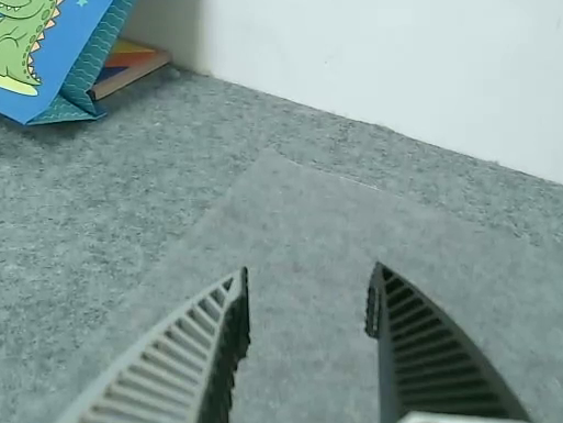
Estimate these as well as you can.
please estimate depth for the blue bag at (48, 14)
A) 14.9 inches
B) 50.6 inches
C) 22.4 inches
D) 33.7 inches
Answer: A)
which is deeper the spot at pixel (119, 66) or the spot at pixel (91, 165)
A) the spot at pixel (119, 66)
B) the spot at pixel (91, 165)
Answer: A)
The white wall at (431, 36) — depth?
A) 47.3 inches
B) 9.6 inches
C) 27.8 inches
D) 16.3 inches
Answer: D)
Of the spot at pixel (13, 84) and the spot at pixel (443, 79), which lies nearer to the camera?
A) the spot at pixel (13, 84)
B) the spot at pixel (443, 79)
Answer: A)
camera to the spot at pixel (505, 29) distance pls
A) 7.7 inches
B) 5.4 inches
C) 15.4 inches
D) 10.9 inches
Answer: C)
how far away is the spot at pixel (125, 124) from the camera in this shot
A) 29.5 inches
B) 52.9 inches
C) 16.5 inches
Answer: C)
